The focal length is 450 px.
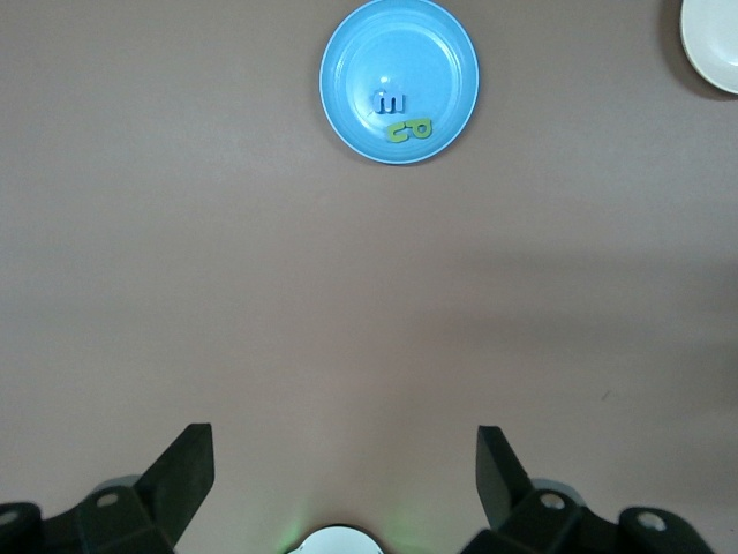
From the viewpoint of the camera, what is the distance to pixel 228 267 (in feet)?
2.087

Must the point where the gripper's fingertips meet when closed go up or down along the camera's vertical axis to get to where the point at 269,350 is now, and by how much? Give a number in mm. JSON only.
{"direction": "down", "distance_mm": 38}

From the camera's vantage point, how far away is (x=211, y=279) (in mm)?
641

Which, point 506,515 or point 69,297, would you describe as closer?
point 506,515

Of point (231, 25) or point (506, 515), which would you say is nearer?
point (506, 515)

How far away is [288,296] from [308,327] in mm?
53

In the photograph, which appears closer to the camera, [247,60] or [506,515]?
[506,515]

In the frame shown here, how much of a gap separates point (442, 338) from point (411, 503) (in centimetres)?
27.6

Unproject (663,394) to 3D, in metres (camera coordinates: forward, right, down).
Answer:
(0.652, 0.428, 0.165)

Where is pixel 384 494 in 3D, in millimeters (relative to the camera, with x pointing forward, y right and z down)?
(700, 19, 334)

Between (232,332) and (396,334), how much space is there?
0.240 meters

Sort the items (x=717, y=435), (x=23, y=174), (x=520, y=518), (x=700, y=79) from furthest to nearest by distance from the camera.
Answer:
(x=717, y=435) → (x=23, y=174) → (x=700, y=79) → (x=520, y=518)

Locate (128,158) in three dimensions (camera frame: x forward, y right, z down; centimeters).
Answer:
(61.1, -33.6, -17.0)

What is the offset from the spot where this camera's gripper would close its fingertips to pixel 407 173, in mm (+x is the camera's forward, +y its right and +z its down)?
(439, 57, -208)

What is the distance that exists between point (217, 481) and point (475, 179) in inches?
23.83

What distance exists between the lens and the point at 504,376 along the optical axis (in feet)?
2.147

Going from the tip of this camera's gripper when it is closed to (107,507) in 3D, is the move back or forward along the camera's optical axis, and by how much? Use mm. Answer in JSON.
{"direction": "back", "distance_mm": 63}

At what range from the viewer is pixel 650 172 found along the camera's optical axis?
592 millimetres

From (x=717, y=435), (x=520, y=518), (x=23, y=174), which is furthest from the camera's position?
(x=717, y=435)

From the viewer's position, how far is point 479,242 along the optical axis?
61.8 cm

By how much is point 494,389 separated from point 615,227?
0.928 ft

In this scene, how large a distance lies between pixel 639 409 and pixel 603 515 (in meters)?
0.183

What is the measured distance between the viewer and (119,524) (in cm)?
9.4

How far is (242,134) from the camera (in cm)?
60.0

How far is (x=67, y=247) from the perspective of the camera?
0.638 m

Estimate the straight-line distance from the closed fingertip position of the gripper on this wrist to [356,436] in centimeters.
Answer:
54.6

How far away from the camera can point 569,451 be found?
674 mm
